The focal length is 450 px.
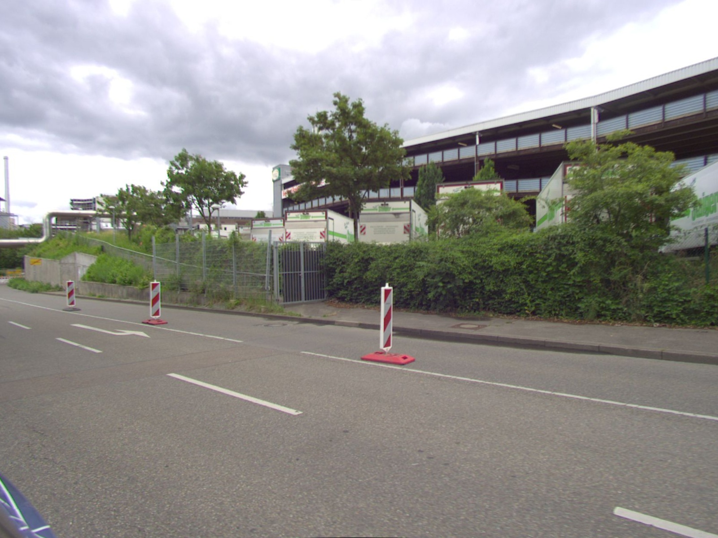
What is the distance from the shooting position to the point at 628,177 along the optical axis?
12308 mm

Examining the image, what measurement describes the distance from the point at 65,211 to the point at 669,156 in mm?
71513

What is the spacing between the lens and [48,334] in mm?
10783

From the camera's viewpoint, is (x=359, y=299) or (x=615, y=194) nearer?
(x=615, y=194)

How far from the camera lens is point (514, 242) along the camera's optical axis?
1243cm

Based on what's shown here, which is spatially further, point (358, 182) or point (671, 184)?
point (358, 182)

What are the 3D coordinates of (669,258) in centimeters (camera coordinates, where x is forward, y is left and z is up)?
(1119, -777, 26)

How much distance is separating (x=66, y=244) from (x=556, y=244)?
49433 millimetres

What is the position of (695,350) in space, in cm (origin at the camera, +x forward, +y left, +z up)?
(750, -564, -132)

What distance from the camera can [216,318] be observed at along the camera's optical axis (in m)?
14.3

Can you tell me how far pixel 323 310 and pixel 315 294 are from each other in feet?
7.84

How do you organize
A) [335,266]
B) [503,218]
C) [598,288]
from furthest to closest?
[335,266], [503,218], [598,288]

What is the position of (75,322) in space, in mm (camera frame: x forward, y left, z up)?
(13274, 8411, -1541)

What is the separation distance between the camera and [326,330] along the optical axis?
11211 mm

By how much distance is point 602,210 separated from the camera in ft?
39.1

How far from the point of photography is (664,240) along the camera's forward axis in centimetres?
1121

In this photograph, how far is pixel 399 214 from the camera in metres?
21.2

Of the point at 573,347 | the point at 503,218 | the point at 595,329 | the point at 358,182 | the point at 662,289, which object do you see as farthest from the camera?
the point at 358,182

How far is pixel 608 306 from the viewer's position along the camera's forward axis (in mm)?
11060

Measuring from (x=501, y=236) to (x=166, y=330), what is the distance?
9.36 m

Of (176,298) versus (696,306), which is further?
(176,298)

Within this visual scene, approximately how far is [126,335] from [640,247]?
12.5 metres

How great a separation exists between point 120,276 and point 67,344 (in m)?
18.8
